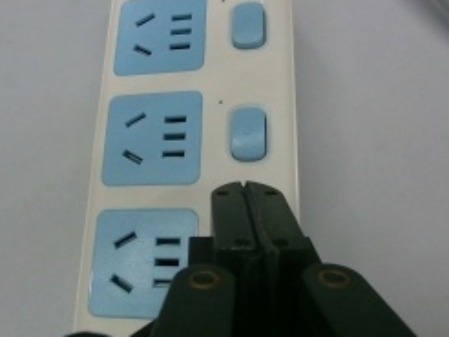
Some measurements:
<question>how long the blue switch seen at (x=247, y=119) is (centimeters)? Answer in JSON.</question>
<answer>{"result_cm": 1.8}</answer>
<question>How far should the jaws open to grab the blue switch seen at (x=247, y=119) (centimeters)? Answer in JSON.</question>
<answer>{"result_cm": 1.1}</answer>
